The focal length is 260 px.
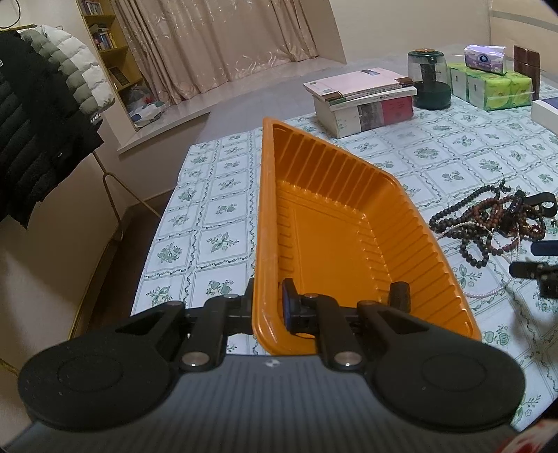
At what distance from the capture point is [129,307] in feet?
3.575

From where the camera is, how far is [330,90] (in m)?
0.537

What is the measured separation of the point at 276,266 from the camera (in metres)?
0.131

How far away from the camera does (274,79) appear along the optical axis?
54.14 inches

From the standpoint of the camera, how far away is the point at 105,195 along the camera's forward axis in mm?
1382

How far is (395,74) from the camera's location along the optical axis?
53.9 centimetres

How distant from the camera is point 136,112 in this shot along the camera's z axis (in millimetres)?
1597

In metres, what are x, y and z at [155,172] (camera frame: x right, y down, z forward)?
(-0.769, -0.315, 1.557)

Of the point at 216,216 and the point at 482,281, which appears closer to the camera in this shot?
the point at 482,281

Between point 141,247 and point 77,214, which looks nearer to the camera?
point 77,214

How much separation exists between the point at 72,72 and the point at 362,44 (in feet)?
4.660

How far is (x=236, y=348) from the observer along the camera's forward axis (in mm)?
265

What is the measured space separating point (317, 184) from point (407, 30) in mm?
1493

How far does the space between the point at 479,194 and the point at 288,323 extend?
0.394 meters

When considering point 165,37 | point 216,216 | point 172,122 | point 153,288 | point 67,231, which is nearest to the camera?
point 153,288

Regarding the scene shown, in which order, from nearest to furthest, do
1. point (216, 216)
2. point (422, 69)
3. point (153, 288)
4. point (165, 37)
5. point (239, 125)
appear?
point (153, 288)
point (216, 216)
point (422, 69)
point (239, 125)
point (165, 37)

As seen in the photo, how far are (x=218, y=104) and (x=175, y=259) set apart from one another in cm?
99.2

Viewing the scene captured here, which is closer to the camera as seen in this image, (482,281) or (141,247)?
(482,281)

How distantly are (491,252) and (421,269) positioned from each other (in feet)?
0.404

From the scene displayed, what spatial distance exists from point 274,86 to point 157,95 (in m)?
1.273

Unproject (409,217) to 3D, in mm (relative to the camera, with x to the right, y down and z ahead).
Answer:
(160, -3, 276)

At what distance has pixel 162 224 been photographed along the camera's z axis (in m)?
0.488

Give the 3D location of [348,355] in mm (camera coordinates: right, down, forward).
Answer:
(20, 36, 60)
